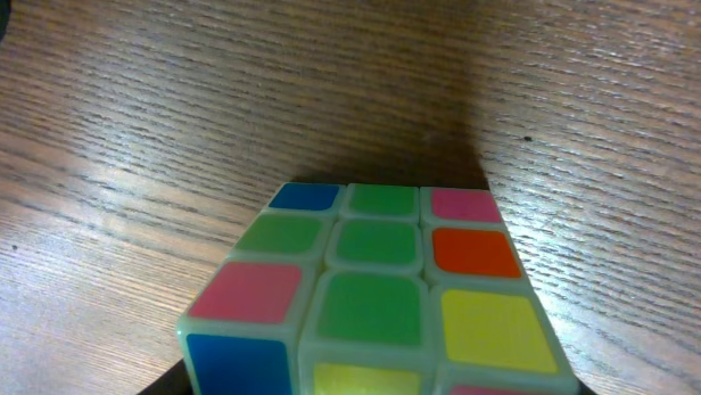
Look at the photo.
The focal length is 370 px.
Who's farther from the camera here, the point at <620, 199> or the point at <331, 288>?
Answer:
The point at <620, 199>.
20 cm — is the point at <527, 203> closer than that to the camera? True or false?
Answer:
True.
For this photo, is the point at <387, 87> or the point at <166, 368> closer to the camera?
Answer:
The point at <387, 87>.
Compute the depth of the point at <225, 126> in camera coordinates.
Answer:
10.0 cm.
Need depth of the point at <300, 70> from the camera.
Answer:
9.0 cm.
